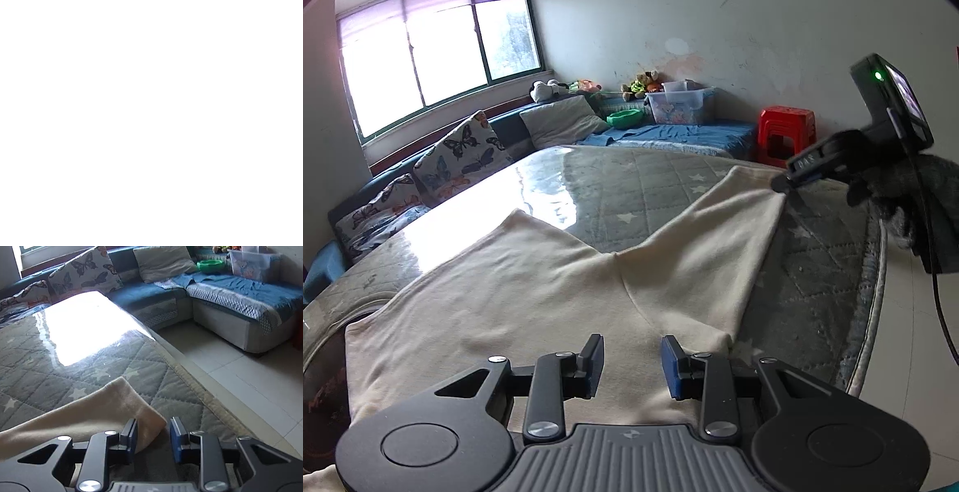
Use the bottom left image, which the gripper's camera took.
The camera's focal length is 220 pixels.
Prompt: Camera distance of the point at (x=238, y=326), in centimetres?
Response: 128 cm

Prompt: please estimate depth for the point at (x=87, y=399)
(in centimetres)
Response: 16 cm

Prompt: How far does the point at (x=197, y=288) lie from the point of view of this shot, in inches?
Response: 59 in

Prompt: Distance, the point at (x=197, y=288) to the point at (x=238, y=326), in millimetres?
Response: 452 mm

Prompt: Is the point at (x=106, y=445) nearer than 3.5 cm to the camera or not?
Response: no

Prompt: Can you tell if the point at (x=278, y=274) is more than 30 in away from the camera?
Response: yes

